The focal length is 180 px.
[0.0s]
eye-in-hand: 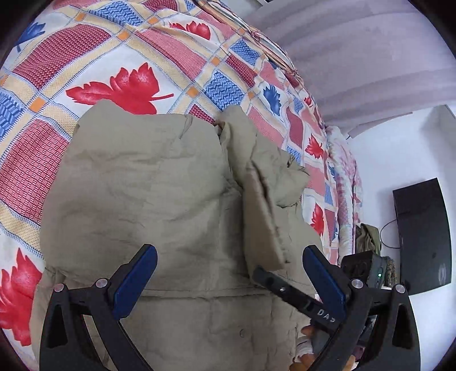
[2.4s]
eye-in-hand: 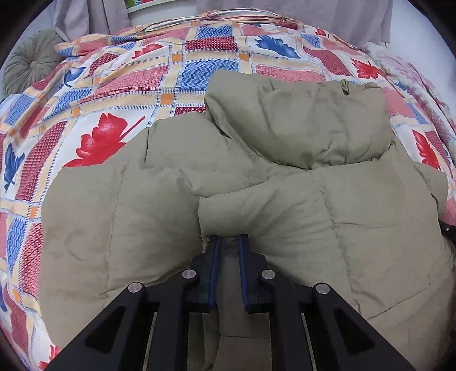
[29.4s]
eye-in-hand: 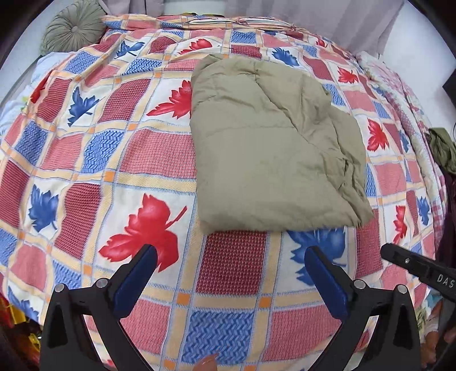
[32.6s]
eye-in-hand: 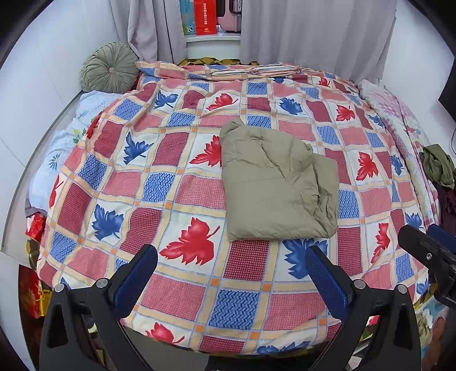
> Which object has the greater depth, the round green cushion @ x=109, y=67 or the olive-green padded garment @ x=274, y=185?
the round green cushion
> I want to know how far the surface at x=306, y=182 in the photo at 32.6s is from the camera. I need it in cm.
40.0 cm
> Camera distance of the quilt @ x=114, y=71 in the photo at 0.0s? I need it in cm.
16.3 cm
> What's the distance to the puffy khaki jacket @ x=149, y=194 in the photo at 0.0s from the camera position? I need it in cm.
16.6 cm
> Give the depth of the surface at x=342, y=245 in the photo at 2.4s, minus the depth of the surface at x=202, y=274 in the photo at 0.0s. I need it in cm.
-9.1 cm
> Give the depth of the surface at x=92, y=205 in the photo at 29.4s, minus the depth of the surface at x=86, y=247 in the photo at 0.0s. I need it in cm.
14.3 cm
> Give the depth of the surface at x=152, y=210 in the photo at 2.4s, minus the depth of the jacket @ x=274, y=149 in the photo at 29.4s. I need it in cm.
-10.2 cm
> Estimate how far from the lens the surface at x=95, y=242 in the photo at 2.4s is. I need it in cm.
9.1 cm
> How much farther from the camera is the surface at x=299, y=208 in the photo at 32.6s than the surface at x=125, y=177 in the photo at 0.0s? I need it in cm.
22.6 cm
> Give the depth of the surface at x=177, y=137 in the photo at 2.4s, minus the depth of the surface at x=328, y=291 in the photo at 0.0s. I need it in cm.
7.3 cm
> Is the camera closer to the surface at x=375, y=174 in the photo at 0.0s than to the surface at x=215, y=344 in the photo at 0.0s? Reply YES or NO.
NO
